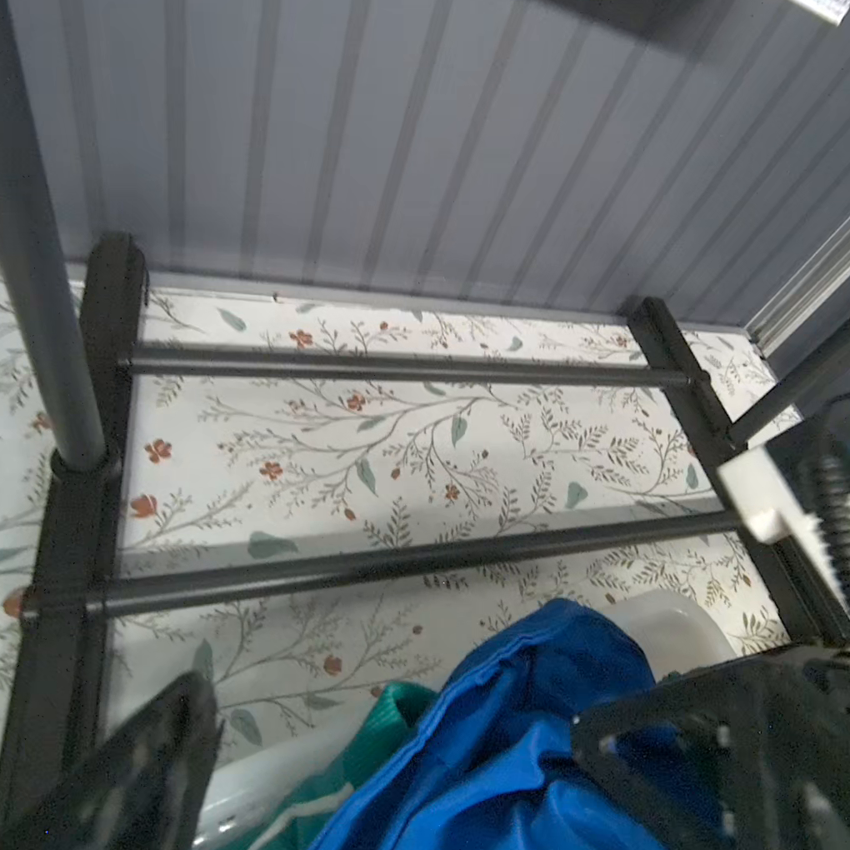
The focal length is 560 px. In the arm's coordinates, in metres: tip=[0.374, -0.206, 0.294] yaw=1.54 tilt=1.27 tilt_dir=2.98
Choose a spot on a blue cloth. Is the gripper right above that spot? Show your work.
Blue cloth: pixel (480, 802)
Going straight down, the gripper lands at: (330, 825)
Gap right in the picture ~ 0.057 m
Gap up in the picture ~ 0.011 m
Picture right, in the arm's axes = (cos(yaw), sin(yaw)) = (cos(1.54), sin(1.54)) = (0.031, 1.000)
Picture up, in the arm's axes = (-sin(yaw), cos(yaw)) = (-1.000, 0.031)
Move = gap right * picture right + gap up * picture up = 0.057 * (0.031, 1.000) + 0.011 * (-1.000, 0.031) = (-0.009, 0.057) m
Goal = tip + move = (0.374, -0.206) + (-0.009, 0.057) = (0.365, -0.149) m
Length of the move = sqrt((-0.009)**2 + 0.057**2) = 0.058 m
Lined up (within 0.02 m)? 0.058 >= 0.02, so no
